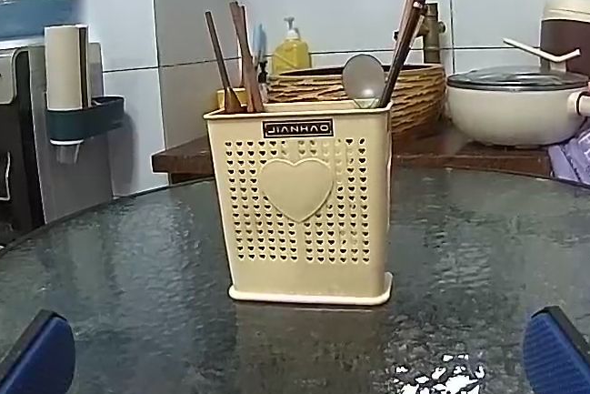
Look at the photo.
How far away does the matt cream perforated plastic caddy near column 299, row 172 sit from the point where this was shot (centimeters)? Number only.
42.1

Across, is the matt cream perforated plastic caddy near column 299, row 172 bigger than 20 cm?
no

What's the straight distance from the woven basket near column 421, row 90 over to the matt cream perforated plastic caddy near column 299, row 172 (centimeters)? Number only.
70.8

